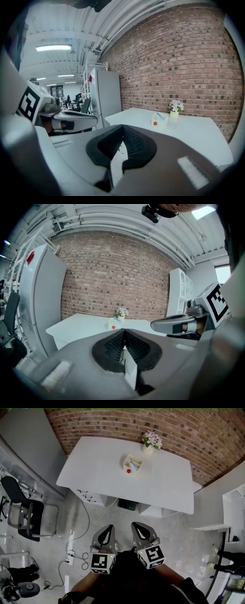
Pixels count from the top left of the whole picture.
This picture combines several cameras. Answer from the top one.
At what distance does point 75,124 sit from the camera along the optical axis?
93mm

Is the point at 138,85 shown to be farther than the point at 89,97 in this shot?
No

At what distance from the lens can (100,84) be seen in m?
0.95

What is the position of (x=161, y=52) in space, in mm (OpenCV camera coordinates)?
(518, -607, 591)

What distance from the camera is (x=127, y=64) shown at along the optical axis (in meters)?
1.06

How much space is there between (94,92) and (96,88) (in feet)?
0.34

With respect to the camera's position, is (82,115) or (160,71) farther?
(160,71)

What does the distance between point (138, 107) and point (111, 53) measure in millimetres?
1625

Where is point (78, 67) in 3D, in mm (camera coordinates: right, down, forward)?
(-2701, -1769, 2734)

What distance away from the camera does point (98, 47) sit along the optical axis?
4.571ft

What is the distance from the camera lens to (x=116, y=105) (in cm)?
119.8

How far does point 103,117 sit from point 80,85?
4563mm

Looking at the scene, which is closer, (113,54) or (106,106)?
(106,106)

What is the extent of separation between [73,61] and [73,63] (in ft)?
0.47

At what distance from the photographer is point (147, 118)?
24.12 inches

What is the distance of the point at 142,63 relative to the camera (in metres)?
0.84

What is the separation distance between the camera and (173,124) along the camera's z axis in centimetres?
39.7
